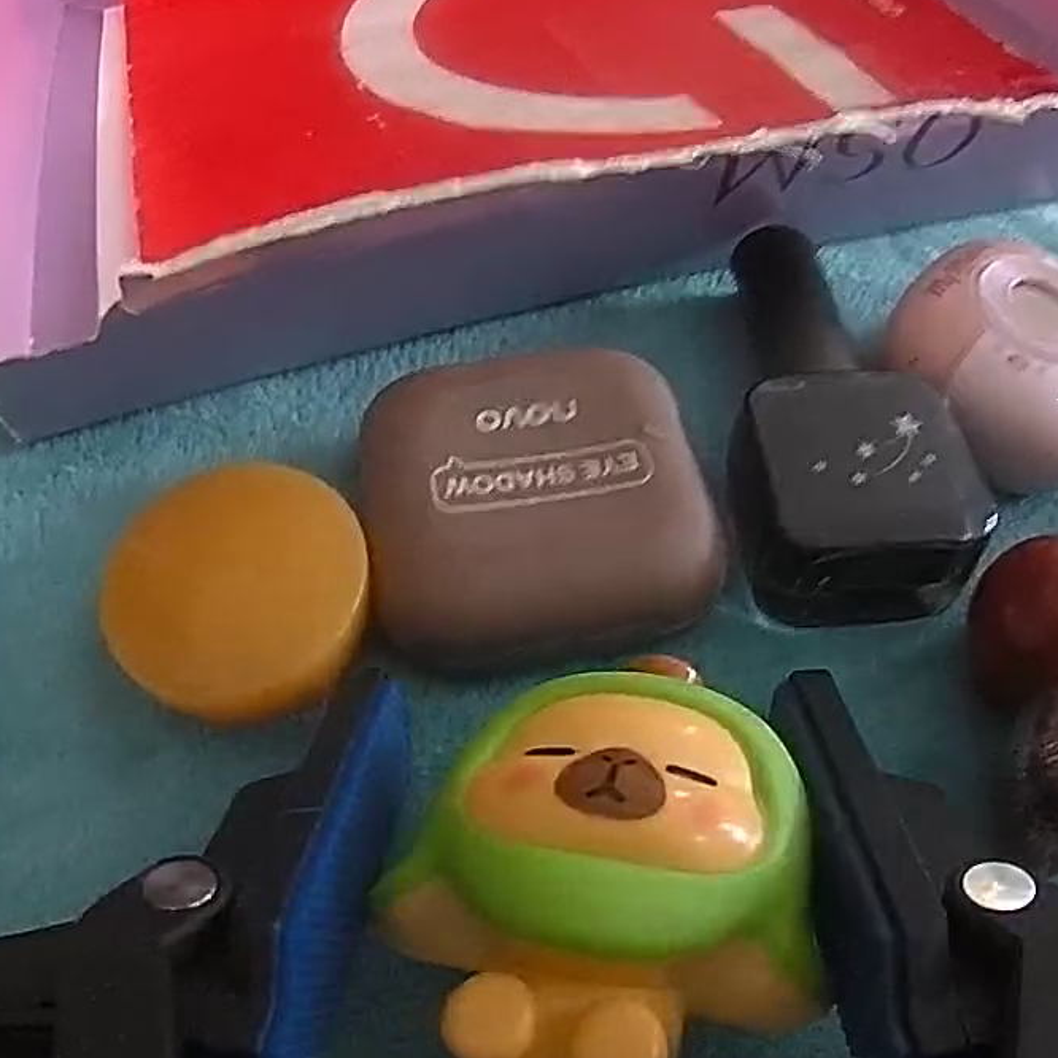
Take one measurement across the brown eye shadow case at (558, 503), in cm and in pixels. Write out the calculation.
Real span ≈ 4.6 cm
Edges: (366, 534), (705, 481)
Span in pixels = √((705 - 366)² + (534 - 481)²) = 343 px
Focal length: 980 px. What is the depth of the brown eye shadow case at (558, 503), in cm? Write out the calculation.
Depth = focal length × real span / span in pixels = 980 × 4.6 / 343 = 13.1 cm
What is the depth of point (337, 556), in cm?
12.3
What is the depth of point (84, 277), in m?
0.180
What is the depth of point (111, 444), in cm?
15.4
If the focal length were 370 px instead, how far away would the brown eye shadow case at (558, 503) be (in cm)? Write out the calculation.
Depth = focal length × real span / span in pixels = 370 × 4.6 / 343 = 5.0 cm
